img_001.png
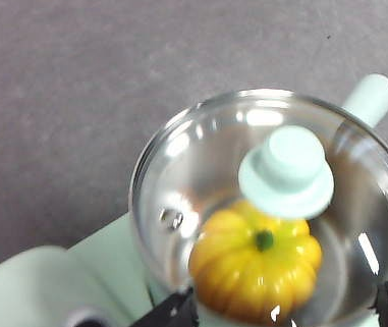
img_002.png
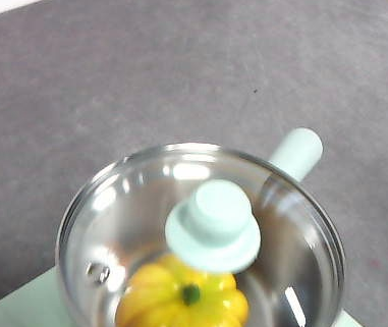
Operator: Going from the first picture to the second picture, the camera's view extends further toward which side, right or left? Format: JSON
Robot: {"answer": "right"}
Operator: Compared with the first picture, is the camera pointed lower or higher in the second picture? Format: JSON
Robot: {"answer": "higher"}
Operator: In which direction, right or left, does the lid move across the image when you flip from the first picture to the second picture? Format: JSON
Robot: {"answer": "left"}
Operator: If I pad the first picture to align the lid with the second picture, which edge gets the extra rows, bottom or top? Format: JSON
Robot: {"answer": "top"}
